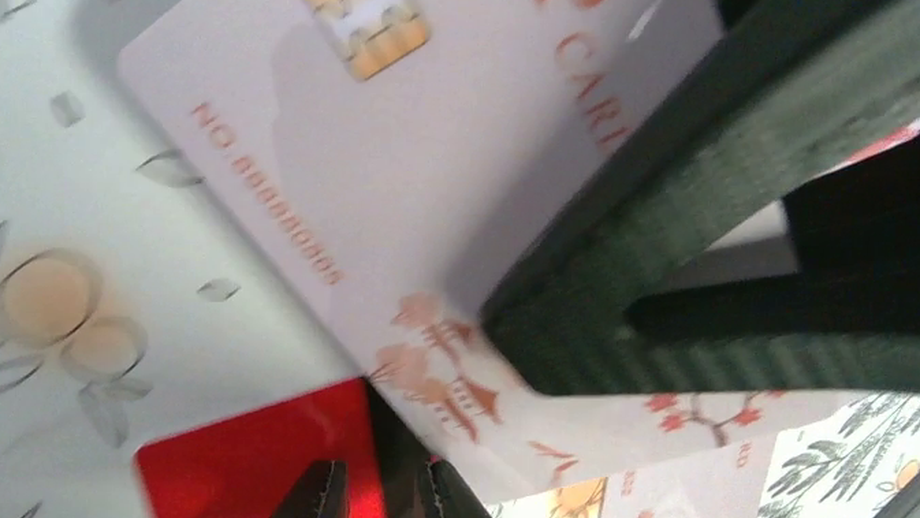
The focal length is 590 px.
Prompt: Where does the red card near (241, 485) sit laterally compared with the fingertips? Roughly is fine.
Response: About 2 cm to the left.

